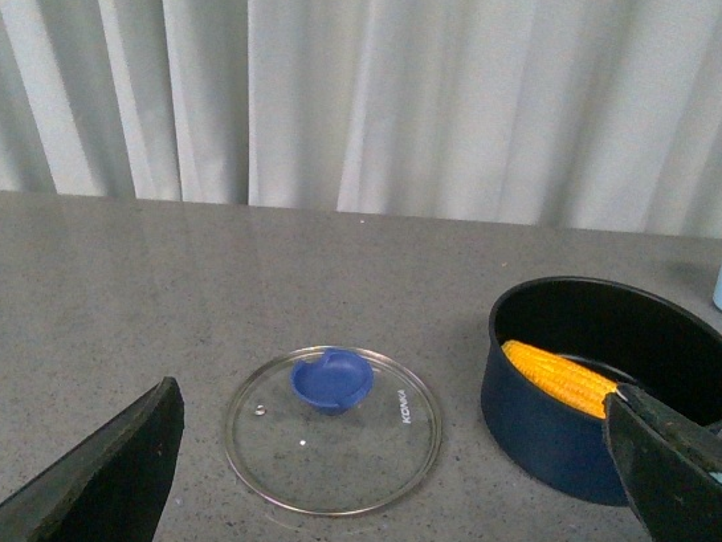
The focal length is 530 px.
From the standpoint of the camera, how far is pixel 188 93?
66.4 centimetres

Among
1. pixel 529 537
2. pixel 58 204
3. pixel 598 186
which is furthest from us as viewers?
pixel 58 204

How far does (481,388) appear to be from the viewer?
45.4 cm

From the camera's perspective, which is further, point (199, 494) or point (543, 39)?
point (543, 39)

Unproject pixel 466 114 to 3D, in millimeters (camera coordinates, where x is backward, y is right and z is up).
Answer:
(-673, 132, 195)

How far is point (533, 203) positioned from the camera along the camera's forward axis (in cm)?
73.1

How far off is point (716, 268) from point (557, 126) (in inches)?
10.27

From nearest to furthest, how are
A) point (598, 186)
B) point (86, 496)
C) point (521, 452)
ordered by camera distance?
point (86, 496) → point (521, 452) → point (598, 186)

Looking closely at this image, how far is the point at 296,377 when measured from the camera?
1.275 ft

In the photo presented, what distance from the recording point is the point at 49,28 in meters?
0.661

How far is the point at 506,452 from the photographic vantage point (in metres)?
0.392

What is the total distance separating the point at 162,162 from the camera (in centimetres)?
74.6

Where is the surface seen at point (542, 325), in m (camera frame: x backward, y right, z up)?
(-0.471, 0.160, -0.048)

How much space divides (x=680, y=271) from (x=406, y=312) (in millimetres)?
356

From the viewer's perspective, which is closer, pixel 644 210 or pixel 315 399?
pixel 315 399

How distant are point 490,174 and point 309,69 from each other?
271 mm

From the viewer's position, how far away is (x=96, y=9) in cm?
65.8

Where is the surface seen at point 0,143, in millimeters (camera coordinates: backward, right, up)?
(-767, -537, 190)

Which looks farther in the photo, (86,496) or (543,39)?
(543,39)

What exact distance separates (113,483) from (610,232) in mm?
777

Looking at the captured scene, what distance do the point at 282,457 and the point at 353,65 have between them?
483 millimetres

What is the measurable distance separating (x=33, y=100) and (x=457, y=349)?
0.659 meters

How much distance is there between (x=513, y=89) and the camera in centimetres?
64.5
